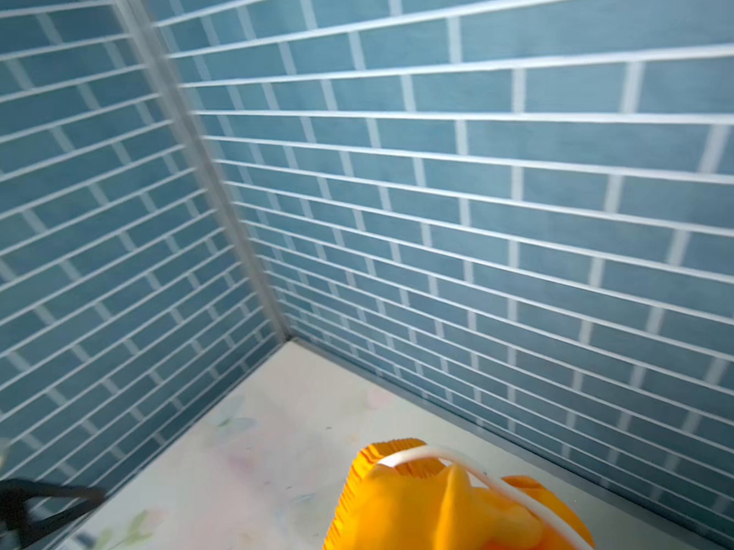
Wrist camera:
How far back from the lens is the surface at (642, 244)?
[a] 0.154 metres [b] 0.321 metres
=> [b] 0.321 metres
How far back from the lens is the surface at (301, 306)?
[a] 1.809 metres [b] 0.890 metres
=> [b] 0.890 metres
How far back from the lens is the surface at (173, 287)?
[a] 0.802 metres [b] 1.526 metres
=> [a] 0.802 metres
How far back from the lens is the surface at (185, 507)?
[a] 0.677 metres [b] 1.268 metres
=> [a] 0.677 metres
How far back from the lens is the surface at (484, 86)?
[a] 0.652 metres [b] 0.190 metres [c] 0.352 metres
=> [c] 0.352 metres
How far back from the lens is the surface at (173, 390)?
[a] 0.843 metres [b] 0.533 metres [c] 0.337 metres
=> [a] 0.843 metres
